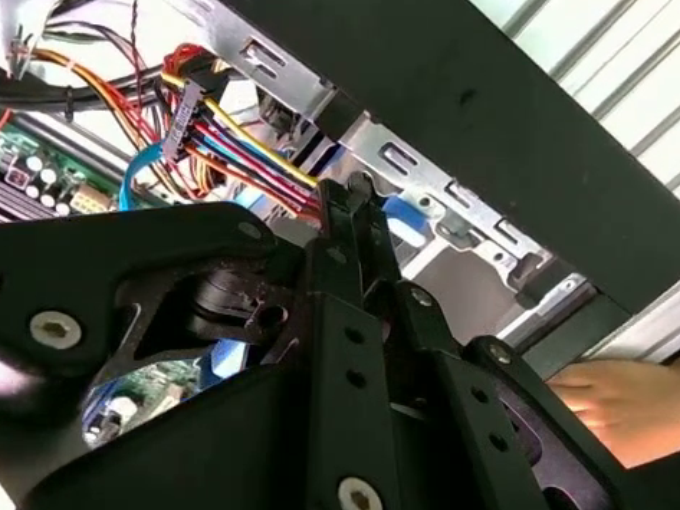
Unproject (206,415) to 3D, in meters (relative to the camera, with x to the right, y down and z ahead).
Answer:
(-0.018, 0.021, 0.074)

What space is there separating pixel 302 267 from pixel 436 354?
3.2 centimetres

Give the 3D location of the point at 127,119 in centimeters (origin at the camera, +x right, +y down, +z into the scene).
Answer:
(-9.6, -6.1, 25.1)

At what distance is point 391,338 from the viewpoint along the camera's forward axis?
0.121 m

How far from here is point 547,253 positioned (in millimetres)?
190

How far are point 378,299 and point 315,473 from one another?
71 mm

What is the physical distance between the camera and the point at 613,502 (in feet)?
0.308

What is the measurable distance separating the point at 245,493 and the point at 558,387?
0.428 m

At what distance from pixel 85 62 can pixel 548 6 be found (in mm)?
249

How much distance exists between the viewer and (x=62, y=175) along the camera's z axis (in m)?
0.315

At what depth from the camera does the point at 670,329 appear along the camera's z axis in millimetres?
453

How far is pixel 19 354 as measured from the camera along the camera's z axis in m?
0.063

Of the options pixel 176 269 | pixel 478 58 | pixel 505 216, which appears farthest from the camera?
pixel 505 216

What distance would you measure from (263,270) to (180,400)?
334 mm

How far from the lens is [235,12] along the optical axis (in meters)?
0.136

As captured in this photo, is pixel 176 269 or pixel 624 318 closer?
pixel 176 269

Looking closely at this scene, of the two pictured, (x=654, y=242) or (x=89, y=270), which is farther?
(x=654, y=242)

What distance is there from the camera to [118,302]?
3.27 inches

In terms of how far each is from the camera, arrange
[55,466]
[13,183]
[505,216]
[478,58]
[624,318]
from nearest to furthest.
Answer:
[55,466]
[478,58]
[505,216]
[624,318]
[13,183]

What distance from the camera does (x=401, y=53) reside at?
14.3cm

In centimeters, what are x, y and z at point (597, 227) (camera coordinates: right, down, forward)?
(7.9, -0.8, 17.8)

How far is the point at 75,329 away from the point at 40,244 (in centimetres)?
1.7

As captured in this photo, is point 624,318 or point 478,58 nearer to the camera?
point 478,58
